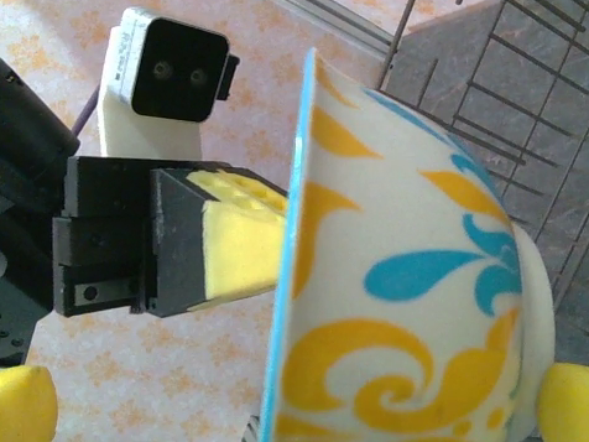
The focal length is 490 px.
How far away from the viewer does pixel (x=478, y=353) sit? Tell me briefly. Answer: 7.8 centimeters from the camera.
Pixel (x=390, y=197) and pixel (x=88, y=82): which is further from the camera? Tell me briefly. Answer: It's pixel (x=88, y=82).
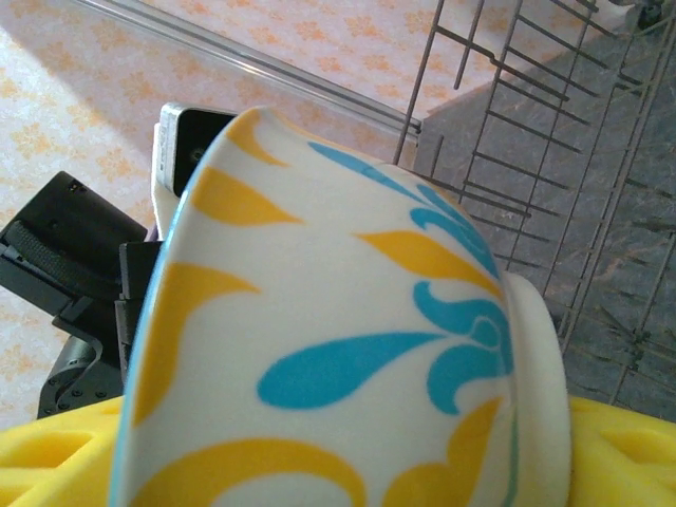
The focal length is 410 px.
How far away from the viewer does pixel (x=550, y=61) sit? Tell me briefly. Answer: 55.2 centimeters from the camera.
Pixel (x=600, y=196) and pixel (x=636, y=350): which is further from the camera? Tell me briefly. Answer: It's pixel (x=600, y=196).
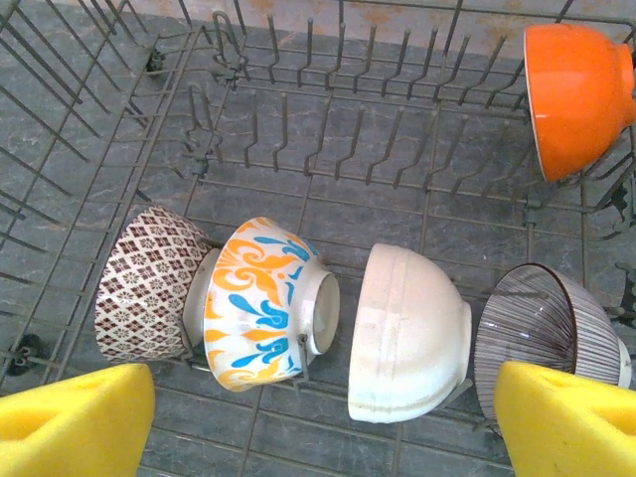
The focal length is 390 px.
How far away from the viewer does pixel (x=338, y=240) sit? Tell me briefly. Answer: 37.7 centimeters from the camera.
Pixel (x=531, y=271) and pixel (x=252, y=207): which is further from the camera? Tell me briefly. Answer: It's pixel (x=252, y=207).
